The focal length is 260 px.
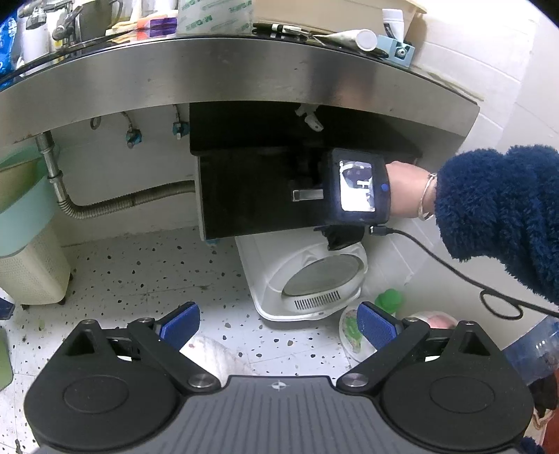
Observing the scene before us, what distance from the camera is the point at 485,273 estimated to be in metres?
0.395

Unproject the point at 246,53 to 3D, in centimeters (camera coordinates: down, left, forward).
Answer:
(-18.7, 3.4, 20.2)

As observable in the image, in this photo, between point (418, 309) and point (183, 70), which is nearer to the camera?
point (183, 70)

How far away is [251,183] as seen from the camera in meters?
0.417

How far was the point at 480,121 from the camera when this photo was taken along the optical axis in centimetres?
33.8

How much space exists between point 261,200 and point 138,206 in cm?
64.2

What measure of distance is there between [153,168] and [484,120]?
92.5cm

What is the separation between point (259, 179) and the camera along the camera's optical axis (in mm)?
416

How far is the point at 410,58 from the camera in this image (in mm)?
281

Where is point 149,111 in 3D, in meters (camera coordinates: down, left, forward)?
(-0.411, 0.404, 0.648)

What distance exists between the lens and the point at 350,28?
1.181 feet

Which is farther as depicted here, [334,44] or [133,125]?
[133,125]

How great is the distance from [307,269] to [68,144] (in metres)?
0.845

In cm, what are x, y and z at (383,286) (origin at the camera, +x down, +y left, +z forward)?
(11.8, -29.4, 70.3)

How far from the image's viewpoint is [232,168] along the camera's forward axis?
1.263ft

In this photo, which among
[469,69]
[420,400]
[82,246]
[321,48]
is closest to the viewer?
[420,400]

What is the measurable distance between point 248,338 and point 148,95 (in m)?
0.707

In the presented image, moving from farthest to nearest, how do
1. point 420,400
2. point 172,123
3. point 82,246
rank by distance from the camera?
point 82,246
point 172,123
point 420,400

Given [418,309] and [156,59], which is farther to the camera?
[418,309]

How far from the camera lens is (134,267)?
84.0cm

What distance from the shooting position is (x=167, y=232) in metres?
0.976

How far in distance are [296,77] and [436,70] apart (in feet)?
1.298

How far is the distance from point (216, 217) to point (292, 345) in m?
0.508
